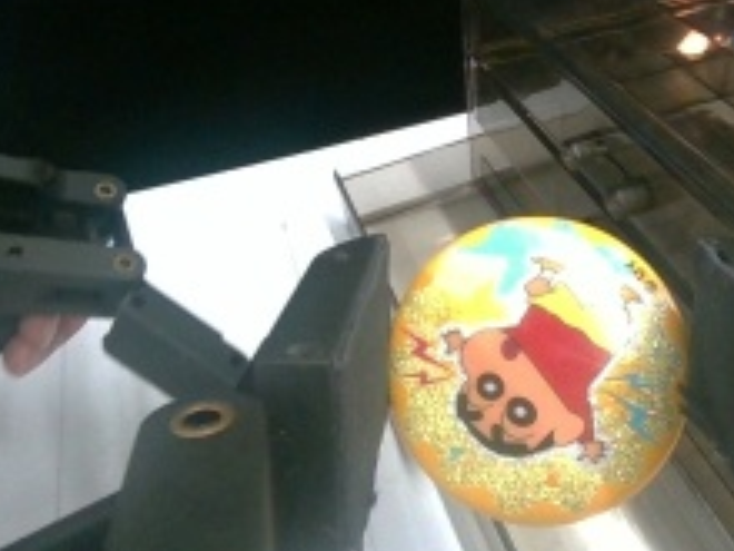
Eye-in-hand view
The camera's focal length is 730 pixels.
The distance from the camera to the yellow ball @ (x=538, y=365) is 8.2 cm.
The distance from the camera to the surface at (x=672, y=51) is 28.7 cm.
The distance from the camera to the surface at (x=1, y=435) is 27.8 cm.
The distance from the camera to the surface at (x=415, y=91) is 90.5 cm.
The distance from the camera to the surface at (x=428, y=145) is 36.7 cm.
